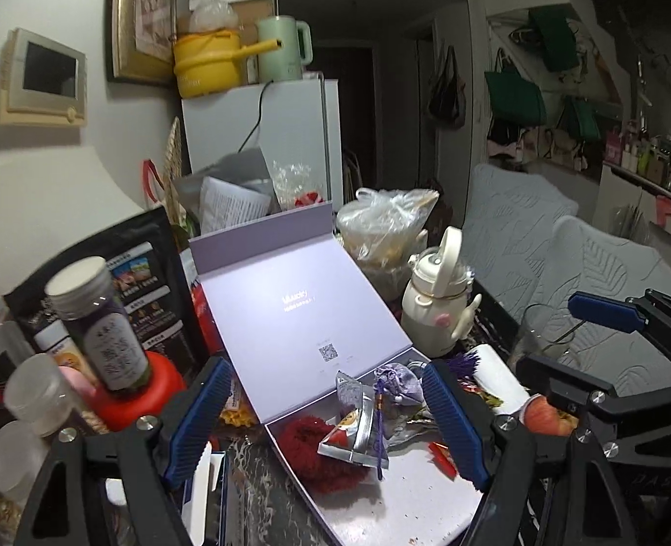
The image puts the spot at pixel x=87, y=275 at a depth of 0.164 metres.
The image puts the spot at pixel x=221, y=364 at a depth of 0.106 metres.
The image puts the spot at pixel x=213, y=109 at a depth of 0.791 metres.
